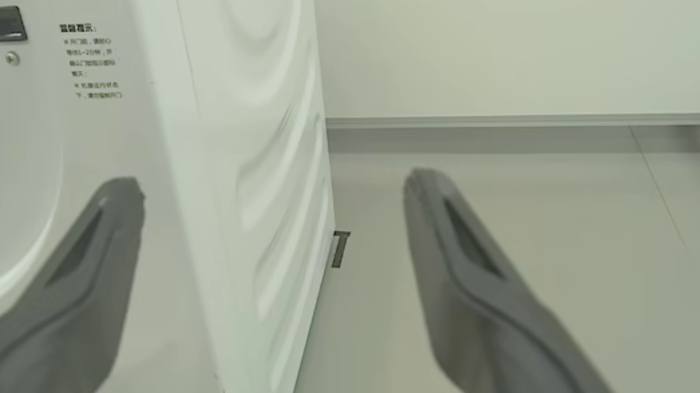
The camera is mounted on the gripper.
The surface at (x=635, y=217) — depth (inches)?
~36.9 inches
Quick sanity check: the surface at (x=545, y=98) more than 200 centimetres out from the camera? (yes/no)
no
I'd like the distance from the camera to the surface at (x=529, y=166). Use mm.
~1068 millimetres
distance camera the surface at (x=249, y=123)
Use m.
~0.503 metres
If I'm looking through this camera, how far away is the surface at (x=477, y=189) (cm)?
~102.0 centimetres
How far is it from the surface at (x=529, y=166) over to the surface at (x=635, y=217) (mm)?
~180 millimetres
